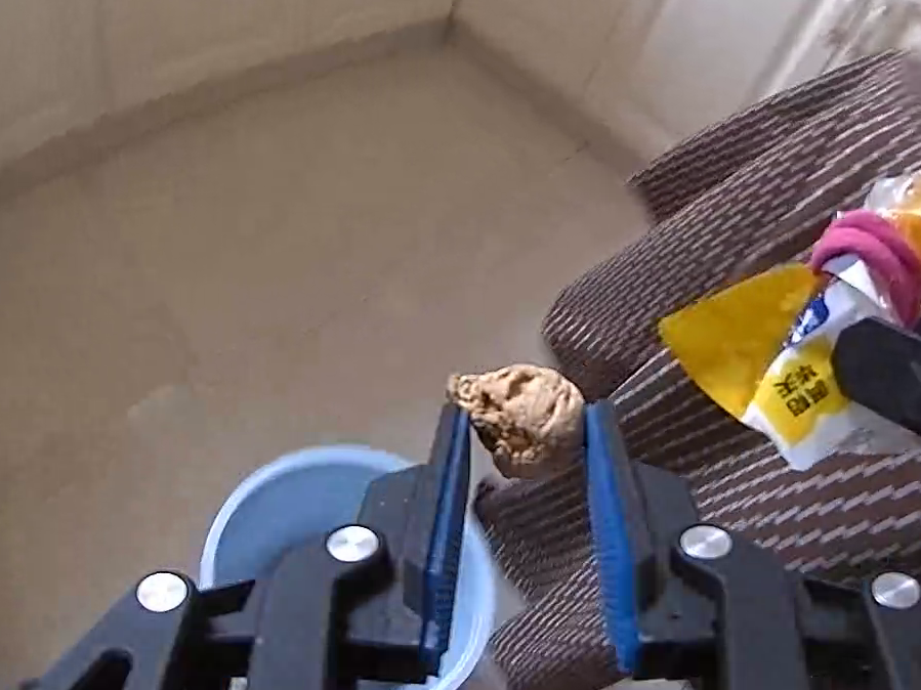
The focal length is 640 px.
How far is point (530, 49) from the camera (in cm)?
136.8
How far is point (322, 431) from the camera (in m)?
0.786
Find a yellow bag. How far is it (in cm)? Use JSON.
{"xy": [754, 344], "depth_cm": 13.4}
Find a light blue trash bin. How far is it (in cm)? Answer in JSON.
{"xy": [252, 518], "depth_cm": 48.4}
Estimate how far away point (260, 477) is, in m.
0.476
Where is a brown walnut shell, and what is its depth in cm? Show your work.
Position in the image: (520, 416)
Edge pixels: (510, 366), (530, 481)
Size in pixels = sqrt((530 - 510)^2 + (481 - 366)^2) = 117 px
True size: about 2.4 cm
Depth = focal length * true size / size in pixels = 640 * 2.4 / 117 = 13.1 cm
